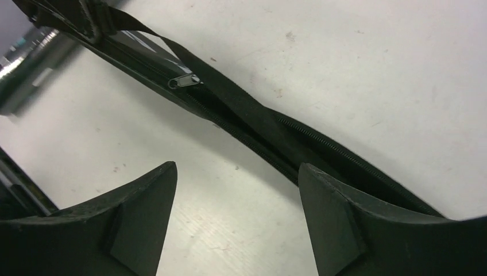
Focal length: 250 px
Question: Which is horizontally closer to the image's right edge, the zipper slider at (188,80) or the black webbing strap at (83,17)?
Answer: The zipper slider.

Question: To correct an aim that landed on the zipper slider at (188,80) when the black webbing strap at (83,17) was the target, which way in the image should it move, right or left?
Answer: Left.

